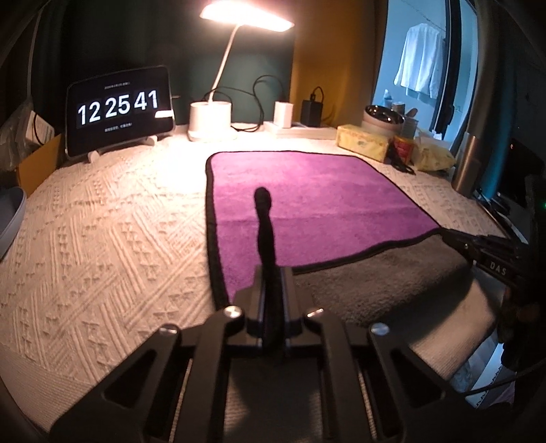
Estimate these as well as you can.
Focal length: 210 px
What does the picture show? A black gripper is over a table with a partly folded purple and grey cloth, with a digital clock and a lit lamp behind it.
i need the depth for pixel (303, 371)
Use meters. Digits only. 0.096
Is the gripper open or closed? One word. Closed
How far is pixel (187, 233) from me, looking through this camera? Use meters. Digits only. 0.177
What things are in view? A purple and grey cloth, a digital clock display, a lit lamp, cables, a textured table covering, a yellow packet, a hanging white garment and black gripper parts.
